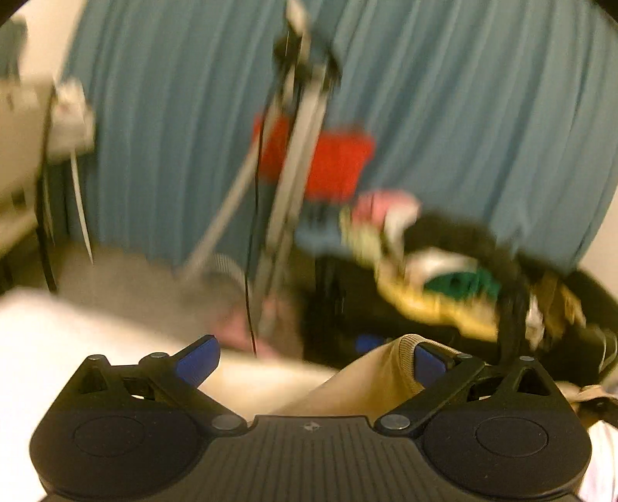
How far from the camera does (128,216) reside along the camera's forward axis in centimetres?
125.9

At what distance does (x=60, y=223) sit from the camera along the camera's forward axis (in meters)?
1.153

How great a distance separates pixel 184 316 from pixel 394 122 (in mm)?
1184

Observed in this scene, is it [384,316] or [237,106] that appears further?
[237,106]

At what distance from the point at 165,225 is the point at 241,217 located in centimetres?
43.6

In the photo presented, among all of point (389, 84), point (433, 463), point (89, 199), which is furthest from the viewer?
point (89, 199)

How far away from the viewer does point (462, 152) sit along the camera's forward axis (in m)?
1.022

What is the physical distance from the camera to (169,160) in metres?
1.120

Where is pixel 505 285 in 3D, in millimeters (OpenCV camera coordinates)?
(705, 62, 818)

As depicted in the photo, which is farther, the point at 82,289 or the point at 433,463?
the point at 82,289

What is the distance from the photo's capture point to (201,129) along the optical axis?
41.35 inches

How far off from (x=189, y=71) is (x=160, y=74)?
14.7cm

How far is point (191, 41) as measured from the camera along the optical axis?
2.706ft

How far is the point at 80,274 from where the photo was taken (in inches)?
44.58

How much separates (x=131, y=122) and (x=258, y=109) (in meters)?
0.619

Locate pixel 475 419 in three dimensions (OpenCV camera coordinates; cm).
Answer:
(4.2, 3.7, 5.3)

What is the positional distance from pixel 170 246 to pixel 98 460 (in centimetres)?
145.4

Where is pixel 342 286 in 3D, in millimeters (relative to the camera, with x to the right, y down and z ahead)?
(108, 51, 785)

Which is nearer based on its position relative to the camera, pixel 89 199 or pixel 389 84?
pixel 389 84

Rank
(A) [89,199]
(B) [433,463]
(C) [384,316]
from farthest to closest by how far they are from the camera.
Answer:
(A) [89,199], (C) [384,316], (B) [433,463]

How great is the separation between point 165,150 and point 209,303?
28.55 inches

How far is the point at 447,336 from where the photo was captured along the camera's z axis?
2.388 ft

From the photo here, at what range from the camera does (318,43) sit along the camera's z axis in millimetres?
581
